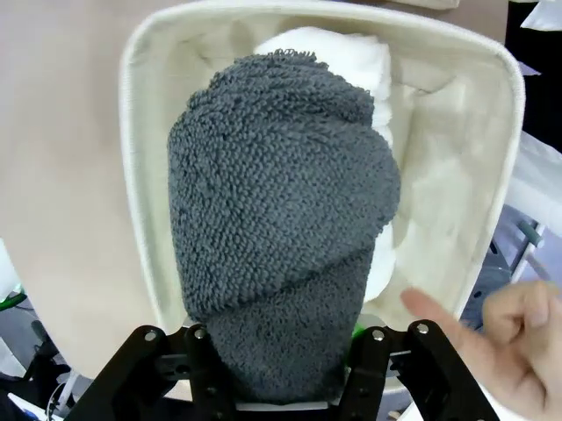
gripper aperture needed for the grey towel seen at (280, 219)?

~6.3 cm.

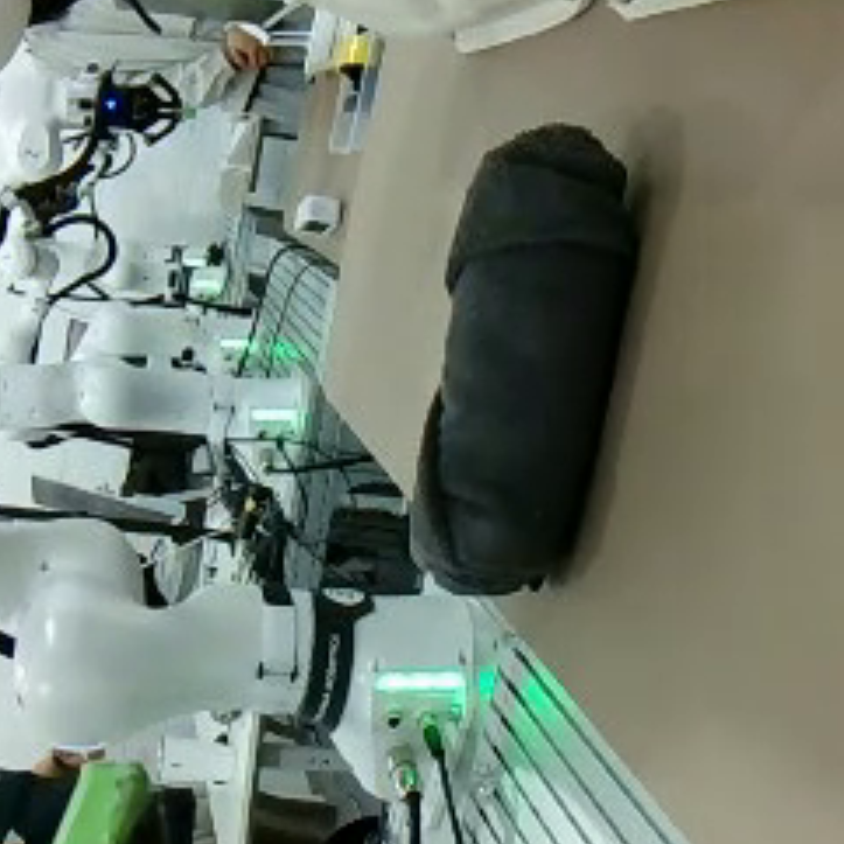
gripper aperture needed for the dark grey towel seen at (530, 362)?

~7.5 cm.

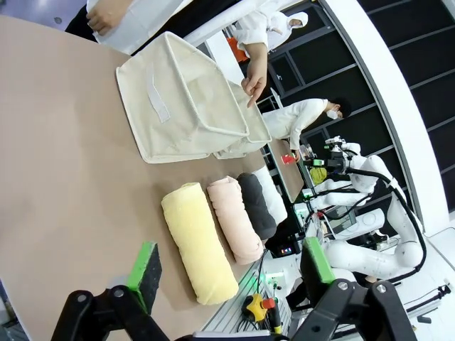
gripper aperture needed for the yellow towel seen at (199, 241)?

~7.4 cm.

